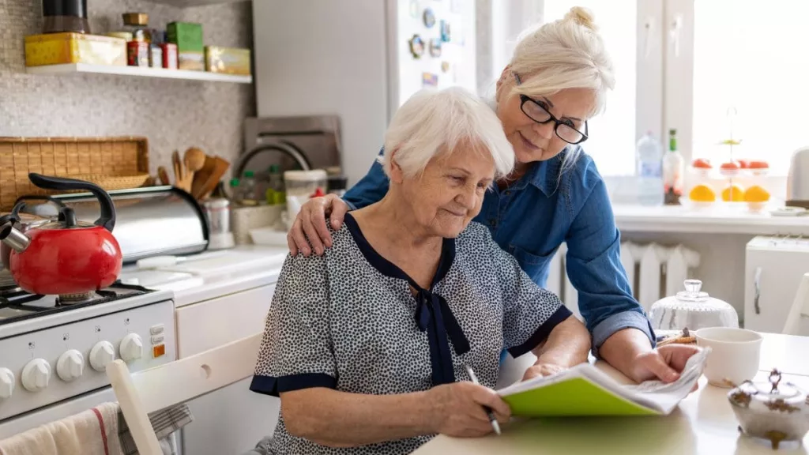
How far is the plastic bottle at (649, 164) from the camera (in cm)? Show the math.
Edges: (648, 131), (650, 204)
Actual span ≈ 28.3 cm
Span in the image = √((650 - 648)² + (204 - 131)²) = 73 px
Focal length ≈ 780 px
Distance = focal length × actual span / span in the image = 780 × 28.3 / 73 = 302.4 cm
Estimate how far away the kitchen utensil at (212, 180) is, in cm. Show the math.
Edges: (221, 157), (195, 198)
Actual span ≈ 17.2 cm
Span in the image = √((221 - 195)² + (198 - 157)²) = 49 px
Distance = focal length × actual span / span in the image = 780 × 17.2 / 49 = 273.8 cm
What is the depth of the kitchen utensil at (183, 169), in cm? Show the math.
Edges: (179, 151), (184, 190)
Actual span ≈ 13.4 cm
Span in the image = √((184 - 179)² + (190 - 151)²) = 39 px
Distance = focal length × actual span / span in the image = 780 × 13.4 / 39 = 268.0 cm
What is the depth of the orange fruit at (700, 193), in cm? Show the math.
Edges: (688, 194), (715, 194)
Actual span ≈ 9.9 cm
Span in the image = 715 - 688 = 27 px
Distance = focal length × actual span / span in the image = 780 × 9.9 / 27 = 286.0 cm
